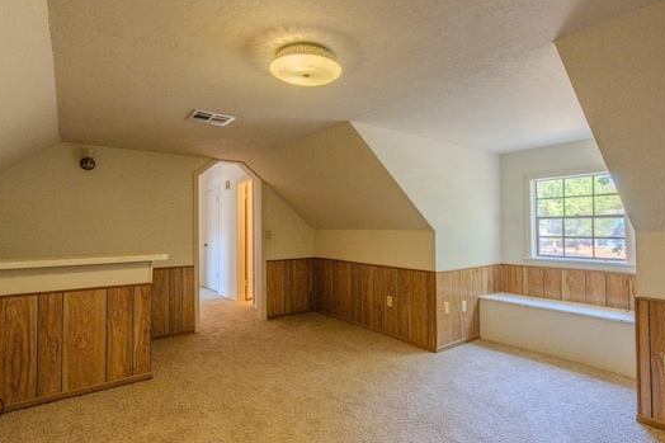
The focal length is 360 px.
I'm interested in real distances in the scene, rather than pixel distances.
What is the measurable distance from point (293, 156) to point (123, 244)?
2164mm

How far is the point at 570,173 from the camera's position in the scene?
12.4ft

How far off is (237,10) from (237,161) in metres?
3.48

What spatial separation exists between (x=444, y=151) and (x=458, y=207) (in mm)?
648

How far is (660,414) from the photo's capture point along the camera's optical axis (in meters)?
2.22

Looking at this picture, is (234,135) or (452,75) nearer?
(452,75)

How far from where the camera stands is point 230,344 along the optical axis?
4023mm

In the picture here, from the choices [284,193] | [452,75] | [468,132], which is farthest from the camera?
[284,193]

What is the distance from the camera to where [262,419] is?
8.03 feet

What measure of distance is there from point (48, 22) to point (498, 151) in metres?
4.22

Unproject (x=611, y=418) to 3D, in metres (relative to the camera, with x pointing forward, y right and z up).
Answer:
(2.34, 1.86, -1.31)

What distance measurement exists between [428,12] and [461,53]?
1.52 ft

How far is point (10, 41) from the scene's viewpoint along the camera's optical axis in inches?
63.8

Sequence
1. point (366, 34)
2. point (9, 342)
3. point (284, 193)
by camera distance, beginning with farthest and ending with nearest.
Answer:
point (284, 193) > point (9, 342) > point (366, 34)

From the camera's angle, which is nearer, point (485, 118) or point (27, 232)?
point (485, 118)

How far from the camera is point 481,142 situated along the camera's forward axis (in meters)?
3.85

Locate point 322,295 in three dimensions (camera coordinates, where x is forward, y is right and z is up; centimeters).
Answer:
(548, -13, -111)

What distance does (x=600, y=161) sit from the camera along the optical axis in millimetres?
3512

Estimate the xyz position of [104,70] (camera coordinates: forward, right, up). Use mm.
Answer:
(2147, -1323, 883)

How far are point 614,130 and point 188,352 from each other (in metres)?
4.04

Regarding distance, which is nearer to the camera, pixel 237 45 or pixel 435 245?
pixel 237 45

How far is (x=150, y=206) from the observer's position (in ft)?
14.3

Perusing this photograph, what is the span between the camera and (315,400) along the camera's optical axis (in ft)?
8.87
